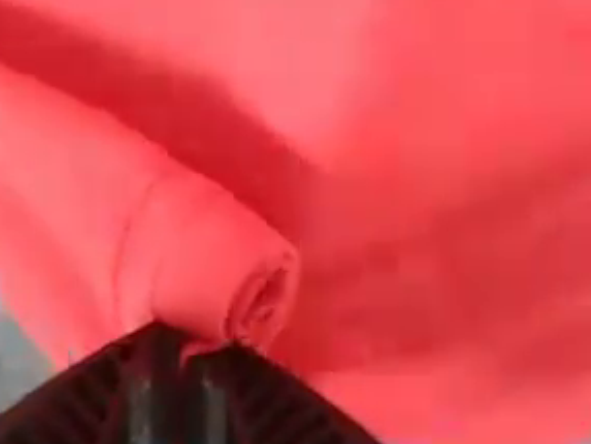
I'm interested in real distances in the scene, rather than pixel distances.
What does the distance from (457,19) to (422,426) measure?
80mm

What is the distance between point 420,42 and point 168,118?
0.04m

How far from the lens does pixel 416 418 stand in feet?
0.59

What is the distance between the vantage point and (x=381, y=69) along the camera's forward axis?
0.487ft

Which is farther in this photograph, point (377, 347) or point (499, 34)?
point (377, 347)

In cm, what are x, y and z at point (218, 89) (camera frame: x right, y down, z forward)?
(-1.3, -2.2, 15.4)

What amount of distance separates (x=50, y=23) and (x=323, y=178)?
0.172ft

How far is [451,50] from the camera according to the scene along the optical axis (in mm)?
145

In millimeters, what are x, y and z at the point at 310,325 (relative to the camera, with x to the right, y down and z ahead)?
(3, 19, 175)

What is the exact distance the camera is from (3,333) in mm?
209

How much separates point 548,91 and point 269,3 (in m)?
0.04

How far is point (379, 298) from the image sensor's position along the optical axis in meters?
0.17

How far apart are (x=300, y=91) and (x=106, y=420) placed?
0.218 feet

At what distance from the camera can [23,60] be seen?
153 millimetres

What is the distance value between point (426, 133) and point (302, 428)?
0.06 m

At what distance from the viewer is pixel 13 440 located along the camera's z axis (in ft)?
0.34

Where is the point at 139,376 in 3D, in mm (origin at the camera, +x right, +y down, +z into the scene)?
(-20, 20, 118)

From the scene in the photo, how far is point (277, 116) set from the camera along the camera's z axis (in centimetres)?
15.6

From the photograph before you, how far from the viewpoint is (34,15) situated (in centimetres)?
15.0
